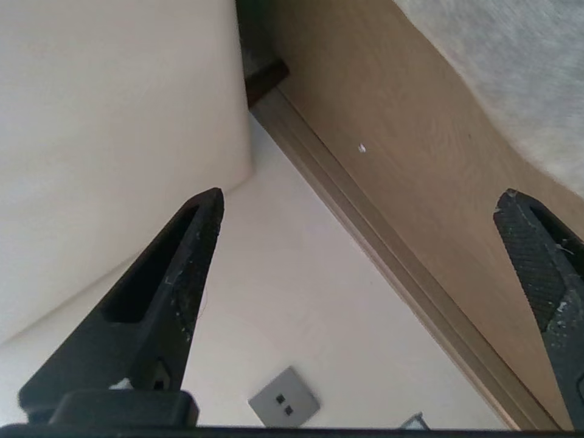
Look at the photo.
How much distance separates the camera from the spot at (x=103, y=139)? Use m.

0.414m

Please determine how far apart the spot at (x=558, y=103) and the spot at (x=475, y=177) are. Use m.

0.159m

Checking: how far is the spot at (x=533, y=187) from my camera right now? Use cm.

38.1cm

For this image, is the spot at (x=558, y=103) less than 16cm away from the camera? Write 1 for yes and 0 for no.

0

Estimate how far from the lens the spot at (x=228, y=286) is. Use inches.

28.4in

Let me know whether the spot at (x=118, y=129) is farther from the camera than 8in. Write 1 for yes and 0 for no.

1

